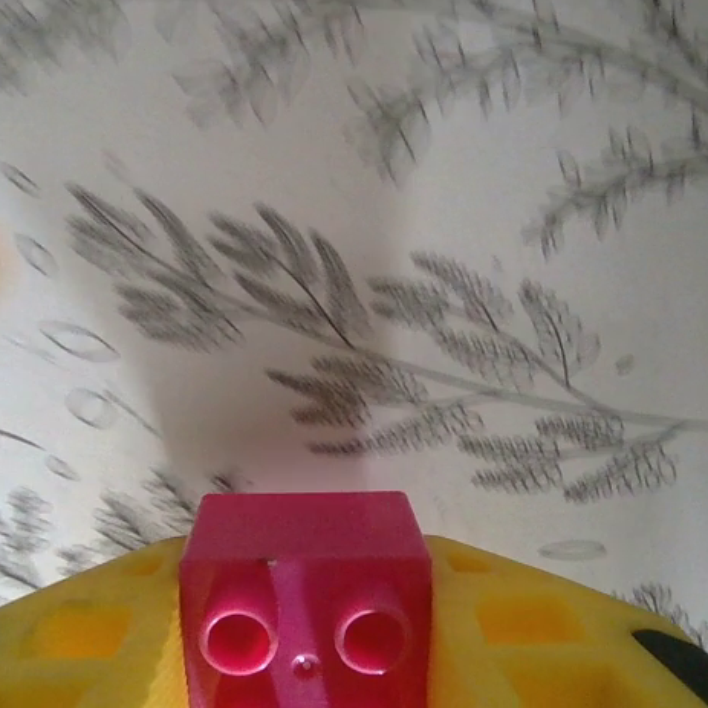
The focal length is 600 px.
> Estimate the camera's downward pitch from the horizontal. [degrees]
79
